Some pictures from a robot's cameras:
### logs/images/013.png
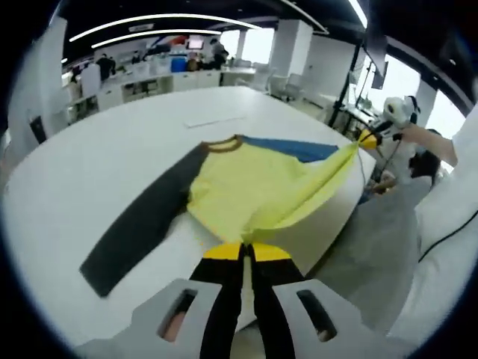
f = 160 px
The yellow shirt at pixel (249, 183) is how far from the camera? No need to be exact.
Around 37 centimetres.
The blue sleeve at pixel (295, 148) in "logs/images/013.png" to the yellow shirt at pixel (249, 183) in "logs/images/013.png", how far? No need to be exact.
Estimated: 26 centimetres.
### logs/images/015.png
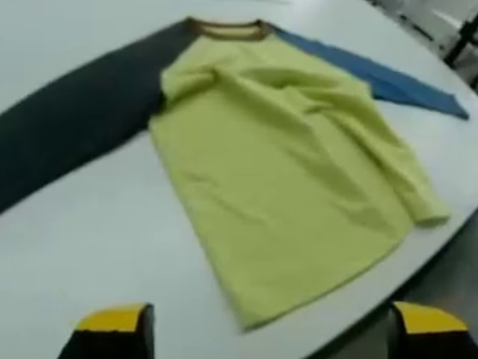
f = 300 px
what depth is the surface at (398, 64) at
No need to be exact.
The depth is 54 centimetres.
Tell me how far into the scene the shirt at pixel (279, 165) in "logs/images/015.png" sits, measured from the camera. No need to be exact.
Roughly 28 centimetres from the viewpoint.
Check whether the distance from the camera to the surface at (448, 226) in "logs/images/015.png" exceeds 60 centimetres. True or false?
False
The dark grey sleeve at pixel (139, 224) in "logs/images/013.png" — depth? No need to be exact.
Somewhere near 24 centimetres.
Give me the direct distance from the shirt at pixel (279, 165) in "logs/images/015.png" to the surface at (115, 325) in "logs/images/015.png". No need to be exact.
Just about 21 centimetres.
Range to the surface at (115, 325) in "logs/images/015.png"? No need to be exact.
It's about 9 centimetres away.
